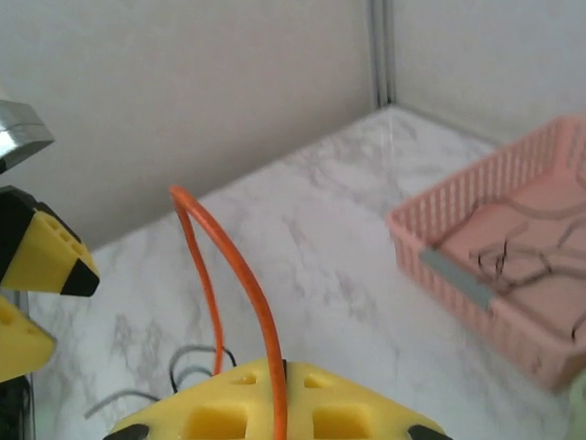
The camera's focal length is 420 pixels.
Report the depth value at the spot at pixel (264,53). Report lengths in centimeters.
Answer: 69.1 cm
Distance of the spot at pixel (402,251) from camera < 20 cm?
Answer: no
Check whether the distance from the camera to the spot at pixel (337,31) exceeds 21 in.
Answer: yes
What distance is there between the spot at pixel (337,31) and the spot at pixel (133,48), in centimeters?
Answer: 35.8 cm
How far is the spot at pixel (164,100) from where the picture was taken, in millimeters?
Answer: 639 mm
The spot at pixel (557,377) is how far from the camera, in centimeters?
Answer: 33.0 cm
